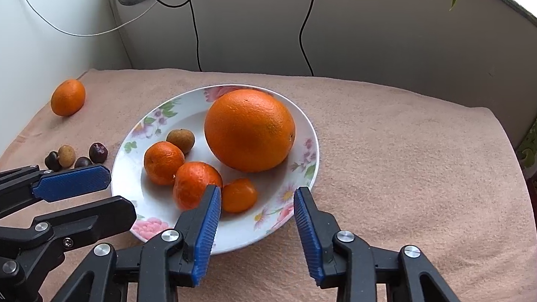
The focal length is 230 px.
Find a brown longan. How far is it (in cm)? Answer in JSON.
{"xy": [180, 140], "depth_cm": 20.8}
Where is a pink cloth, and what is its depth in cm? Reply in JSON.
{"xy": [403, 178], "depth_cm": 17.5}
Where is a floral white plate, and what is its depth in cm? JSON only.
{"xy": [122, 182], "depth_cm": 17.2}
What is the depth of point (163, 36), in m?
0.482
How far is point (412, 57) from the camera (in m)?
0.338
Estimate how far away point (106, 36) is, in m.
0.478
